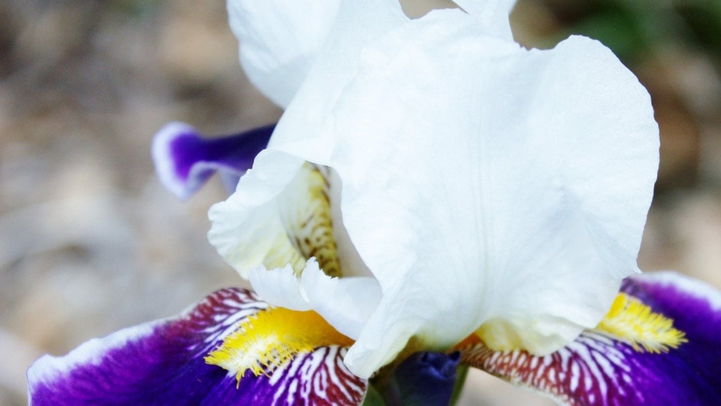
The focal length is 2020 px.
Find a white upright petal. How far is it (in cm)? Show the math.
Position in the image: (490, 187)
Opposite edges: (458, 341), (516, 45)
Size in pixels = sqrt((516 - 458)**2 + (341 - 45)**2) = 302 px
Actual size ~ 4.5 cm
Distance = focal length * actual size / size in pixels = 2020 * 4.5 / 302 = 30.1 cm
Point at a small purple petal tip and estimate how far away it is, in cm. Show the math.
Position in the image: (203, 156)
Opposite edges: (154, 165), (267, 143)
Size in pixels = sqrt((267 - 154)**2 + (165 - 143)**2) = 115 px
Actual size ~ 2.1 cm
Distance = focal length * actual size / size in pixels = 2020 * 2.1 / 115 = 36.9 cm
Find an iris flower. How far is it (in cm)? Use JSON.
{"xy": [400, 277], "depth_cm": 29.8}
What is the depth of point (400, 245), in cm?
29.8
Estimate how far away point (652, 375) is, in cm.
32.9
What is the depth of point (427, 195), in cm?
30.0
